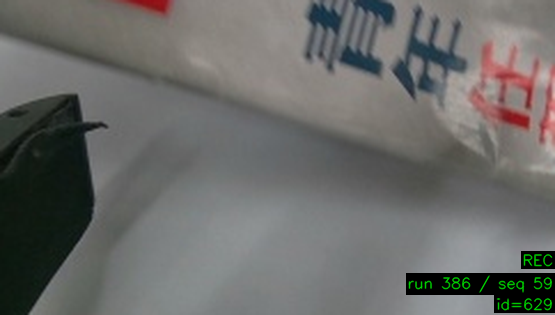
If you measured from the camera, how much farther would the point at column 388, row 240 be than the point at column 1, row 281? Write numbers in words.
Two inches.
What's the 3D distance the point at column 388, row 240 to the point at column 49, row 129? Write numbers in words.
Three inches.
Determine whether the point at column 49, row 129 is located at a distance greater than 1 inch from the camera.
Yes.
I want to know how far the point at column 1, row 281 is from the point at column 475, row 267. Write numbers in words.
Four inches.
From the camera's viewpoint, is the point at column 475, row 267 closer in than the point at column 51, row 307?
No.
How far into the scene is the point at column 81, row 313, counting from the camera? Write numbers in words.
Four inches.
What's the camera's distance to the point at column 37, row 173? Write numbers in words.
Three inches.
